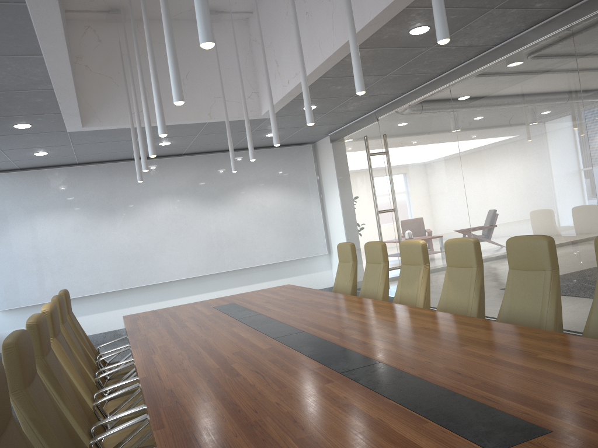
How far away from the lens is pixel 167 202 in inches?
410

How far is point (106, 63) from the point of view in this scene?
23.9 ft

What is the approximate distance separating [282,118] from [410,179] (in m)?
2.32

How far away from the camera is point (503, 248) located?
662cm

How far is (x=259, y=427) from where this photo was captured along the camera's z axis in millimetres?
2251

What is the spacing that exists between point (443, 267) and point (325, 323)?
4.07 meters

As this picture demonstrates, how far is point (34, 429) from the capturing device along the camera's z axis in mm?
2484

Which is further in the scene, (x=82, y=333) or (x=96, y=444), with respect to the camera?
(x=82, y=333)

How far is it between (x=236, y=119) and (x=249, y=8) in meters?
1.63

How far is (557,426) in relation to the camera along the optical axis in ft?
6.07

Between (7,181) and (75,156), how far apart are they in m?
1.46

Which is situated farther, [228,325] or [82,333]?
[82,333]

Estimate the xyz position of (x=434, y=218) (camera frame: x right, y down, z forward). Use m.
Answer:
(2.07, -0.08, 7.88)

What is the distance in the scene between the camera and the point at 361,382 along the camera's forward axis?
2.65m

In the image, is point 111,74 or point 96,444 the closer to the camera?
point 96,444

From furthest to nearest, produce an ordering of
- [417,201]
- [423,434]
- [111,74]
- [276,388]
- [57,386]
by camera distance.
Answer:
[417,201], [111,74], [57,386], [276,388], [423,434]

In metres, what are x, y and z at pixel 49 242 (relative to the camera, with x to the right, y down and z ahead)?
(-4.64, 0.35, 9.64)

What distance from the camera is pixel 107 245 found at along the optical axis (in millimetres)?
9985

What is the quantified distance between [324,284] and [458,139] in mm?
5530

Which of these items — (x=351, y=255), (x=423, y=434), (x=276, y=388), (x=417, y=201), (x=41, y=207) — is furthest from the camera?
(x=41, y=207)

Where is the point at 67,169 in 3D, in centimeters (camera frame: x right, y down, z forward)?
(-439, -103, 981)

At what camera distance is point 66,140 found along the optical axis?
781 cm

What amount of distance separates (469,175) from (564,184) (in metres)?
1.52
